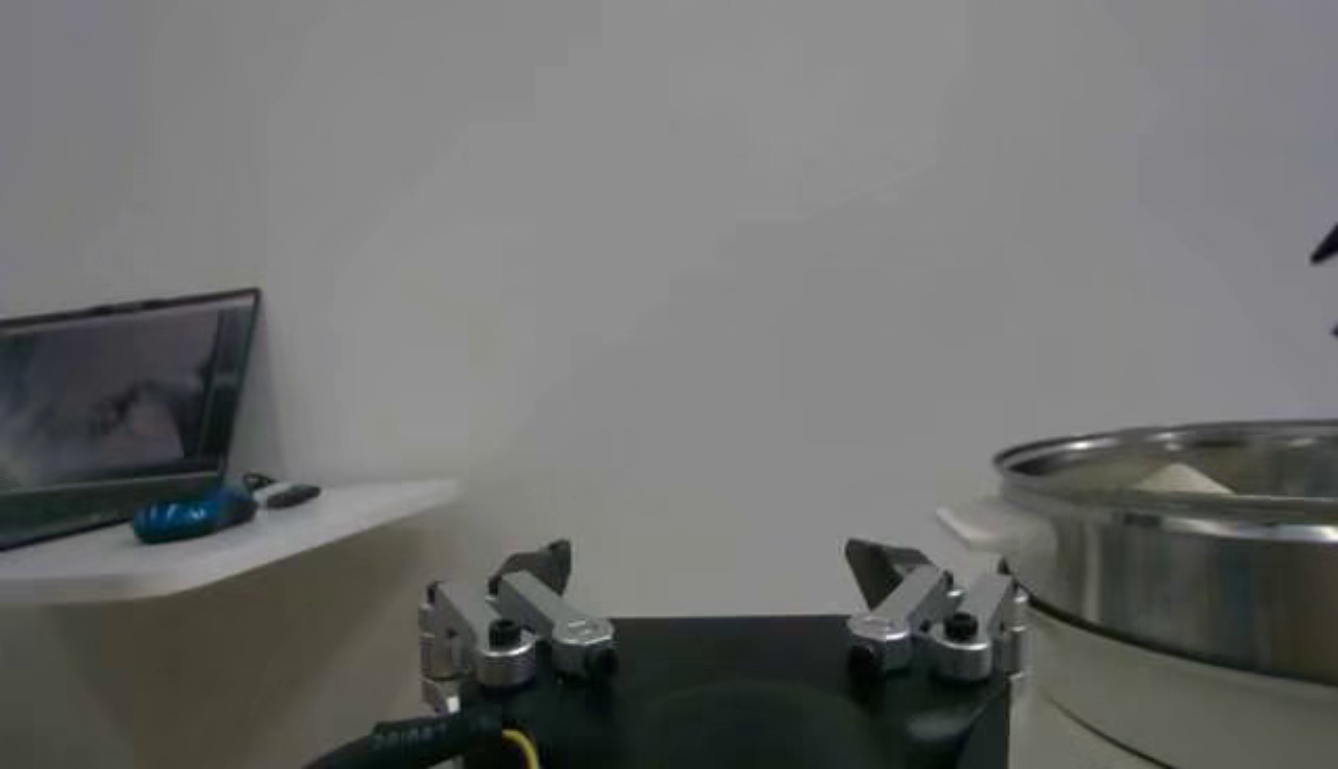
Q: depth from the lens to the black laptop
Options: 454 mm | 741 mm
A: 741 mm
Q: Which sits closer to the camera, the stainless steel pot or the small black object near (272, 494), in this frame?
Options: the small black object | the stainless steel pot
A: the stainless steel pot
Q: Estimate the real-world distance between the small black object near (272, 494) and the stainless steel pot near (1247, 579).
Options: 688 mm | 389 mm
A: 688 mm
